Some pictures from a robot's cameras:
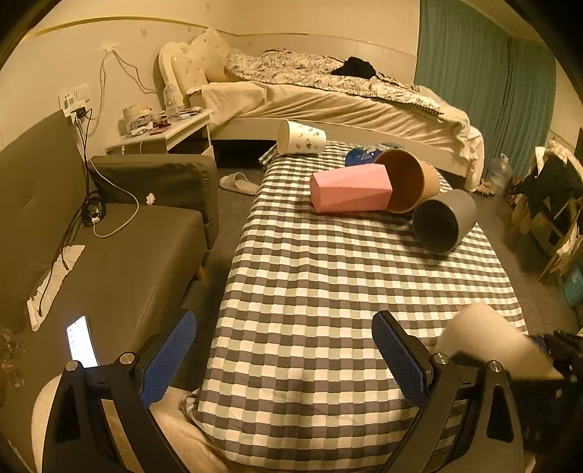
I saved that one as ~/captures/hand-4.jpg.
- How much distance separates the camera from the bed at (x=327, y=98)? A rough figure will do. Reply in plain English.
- Around 100 cm.
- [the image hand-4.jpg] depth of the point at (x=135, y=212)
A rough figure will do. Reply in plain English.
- It's 61 cm away.
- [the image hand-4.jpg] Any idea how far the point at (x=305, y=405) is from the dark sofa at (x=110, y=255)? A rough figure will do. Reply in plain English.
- I get 62 cm.
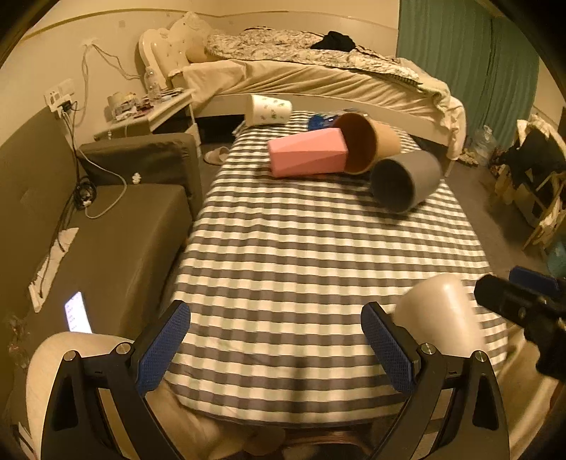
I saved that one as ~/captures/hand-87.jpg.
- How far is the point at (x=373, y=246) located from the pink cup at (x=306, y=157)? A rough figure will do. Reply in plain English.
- roughly 13 cm
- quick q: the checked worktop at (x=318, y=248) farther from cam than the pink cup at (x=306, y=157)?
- No
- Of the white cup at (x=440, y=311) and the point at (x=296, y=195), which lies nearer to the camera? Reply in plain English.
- Pretty sure it's the white cup at (x=440, y=311).
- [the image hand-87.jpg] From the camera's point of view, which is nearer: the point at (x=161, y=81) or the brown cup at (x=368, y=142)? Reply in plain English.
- The brown cup at (x=368, y=142), it seems.
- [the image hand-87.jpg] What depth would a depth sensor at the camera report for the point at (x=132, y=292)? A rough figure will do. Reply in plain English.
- Close to 42 cm.
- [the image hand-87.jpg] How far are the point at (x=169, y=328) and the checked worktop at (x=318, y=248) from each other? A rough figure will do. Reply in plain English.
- Straight line: 17 cm.
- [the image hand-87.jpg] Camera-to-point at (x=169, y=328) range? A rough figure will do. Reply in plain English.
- Around 9 cm.
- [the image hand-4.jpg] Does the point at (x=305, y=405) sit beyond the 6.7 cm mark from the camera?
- Yes
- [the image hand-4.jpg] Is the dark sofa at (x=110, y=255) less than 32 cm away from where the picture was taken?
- No
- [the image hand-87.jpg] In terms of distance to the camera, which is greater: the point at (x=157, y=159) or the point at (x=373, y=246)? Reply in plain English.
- The point at (x=157, y=159) sits farther back.
